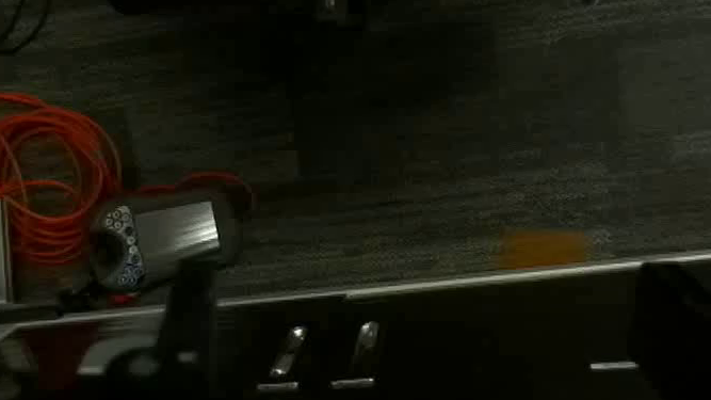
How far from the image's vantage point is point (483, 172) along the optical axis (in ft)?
4.484

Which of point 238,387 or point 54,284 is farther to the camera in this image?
point 54,284

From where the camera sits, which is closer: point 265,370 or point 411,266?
point 265,370

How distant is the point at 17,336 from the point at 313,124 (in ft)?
2.094

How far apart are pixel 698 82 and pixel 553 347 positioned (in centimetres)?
57.9

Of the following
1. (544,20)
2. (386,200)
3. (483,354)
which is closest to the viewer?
(483,354)

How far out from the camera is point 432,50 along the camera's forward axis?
1.329 meters

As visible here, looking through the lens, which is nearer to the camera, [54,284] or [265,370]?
[265,370]

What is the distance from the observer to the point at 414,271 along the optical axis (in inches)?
56.07

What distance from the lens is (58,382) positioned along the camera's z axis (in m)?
1.114

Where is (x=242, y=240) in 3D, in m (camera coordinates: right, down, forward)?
(-0.214, 0.076, 1.461)

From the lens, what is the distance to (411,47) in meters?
1.333

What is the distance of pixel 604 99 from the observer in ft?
4.317

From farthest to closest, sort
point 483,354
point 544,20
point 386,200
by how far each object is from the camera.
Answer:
point 386,200
point 544,20
point 483,354

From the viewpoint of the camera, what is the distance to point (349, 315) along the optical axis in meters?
1.172

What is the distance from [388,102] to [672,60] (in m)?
0.452

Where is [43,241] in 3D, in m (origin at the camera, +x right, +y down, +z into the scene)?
(-0.595, 0.080, 1.442)

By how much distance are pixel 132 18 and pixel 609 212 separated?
0.895 m

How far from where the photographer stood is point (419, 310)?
1147 mm

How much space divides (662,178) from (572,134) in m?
0.158

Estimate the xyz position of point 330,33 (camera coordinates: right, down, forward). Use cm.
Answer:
(-4.4, -28.7, 134.3)

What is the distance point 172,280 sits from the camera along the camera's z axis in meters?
1.471

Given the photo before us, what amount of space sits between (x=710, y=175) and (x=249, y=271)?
80.4 centimetres
